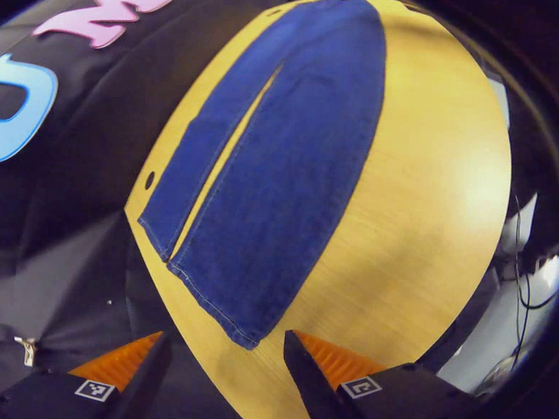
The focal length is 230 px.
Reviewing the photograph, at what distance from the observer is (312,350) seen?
108mm

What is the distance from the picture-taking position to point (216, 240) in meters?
0.260

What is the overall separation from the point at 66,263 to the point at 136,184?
32.6 cm

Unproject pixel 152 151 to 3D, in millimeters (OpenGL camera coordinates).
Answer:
(-351, 201, -565)

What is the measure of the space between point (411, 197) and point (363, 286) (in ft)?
0.279

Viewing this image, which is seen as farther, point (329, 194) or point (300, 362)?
point (329, 194)

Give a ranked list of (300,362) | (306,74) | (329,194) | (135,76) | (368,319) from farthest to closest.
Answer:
(135,76) > (306,74) > (329,194) > (368,319) > (300,362)

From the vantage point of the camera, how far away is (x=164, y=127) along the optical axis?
1.891 feet

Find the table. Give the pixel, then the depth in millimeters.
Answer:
(413,221), 152 millimeters

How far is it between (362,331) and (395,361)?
0.133 ft

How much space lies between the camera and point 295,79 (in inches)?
11.21

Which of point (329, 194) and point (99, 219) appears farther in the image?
point (99, 219)

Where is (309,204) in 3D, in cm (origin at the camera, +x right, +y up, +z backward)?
(2.8, 0.5, -20.8)

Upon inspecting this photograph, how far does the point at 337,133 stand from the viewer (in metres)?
0.216

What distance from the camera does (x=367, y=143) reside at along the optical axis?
19.5cm

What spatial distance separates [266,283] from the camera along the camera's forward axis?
0.203 m

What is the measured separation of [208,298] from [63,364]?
0.405 meters

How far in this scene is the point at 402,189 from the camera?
165 mm
